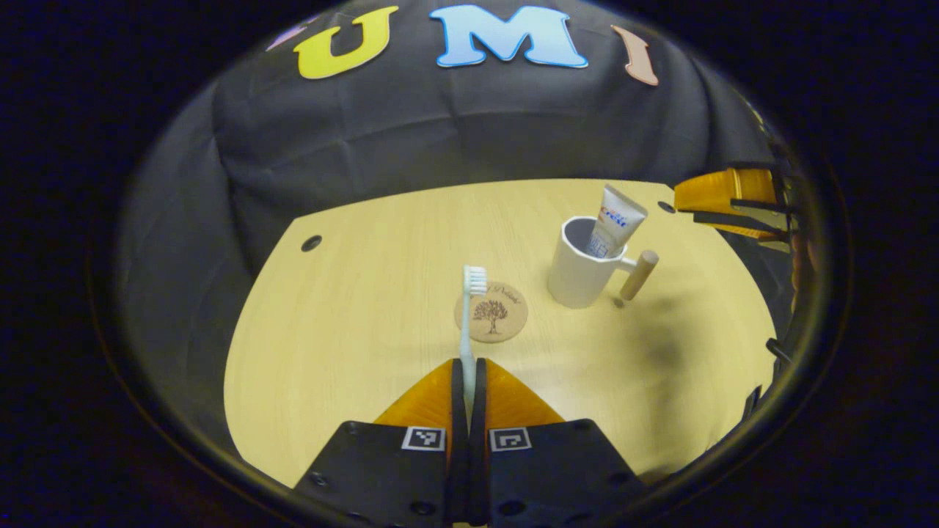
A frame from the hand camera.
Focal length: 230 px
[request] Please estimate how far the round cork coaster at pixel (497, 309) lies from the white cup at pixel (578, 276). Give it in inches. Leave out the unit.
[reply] 4.5
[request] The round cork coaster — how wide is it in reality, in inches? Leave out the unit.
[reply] 3.0
